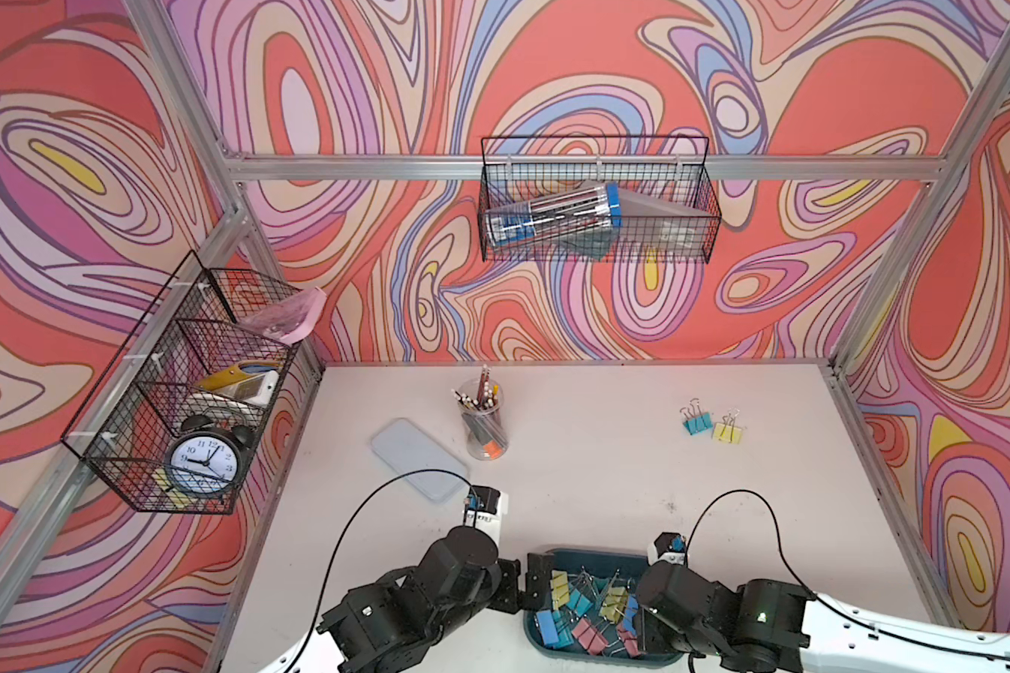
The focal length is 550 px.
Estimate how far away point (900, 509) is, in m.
1.047
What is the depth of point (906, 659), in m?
0.476
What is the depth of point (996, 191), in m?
0.832
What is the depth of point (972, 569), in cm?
88.6
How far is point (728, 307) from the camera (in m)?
1.164
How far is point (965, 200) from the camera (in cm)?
89.8
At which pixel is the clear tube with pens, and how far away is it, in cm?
(587, 211), 79.7 cm
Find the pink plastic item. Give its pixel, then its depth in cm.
(290, 319), 78.6 cm
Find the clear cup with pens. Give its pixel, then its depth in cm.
(479, 405), 94.8 cm
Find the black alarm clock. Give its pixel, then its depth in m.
(205, 462), 0.687 m
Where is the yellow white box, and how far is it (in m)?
(256, 382), 0.756 m
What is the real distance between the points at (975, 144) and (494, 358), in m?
0.938
